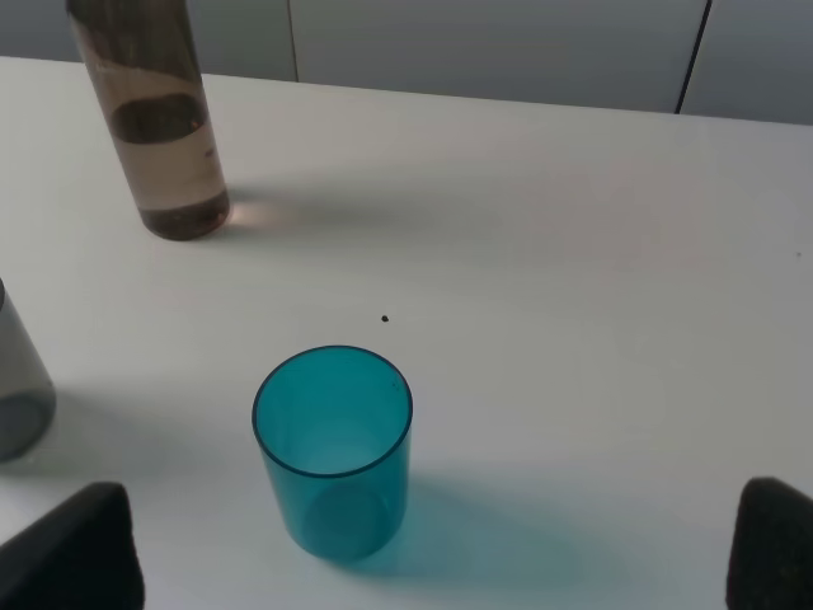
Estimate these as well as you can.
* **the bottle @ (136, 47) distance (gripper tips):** 40 centimetres
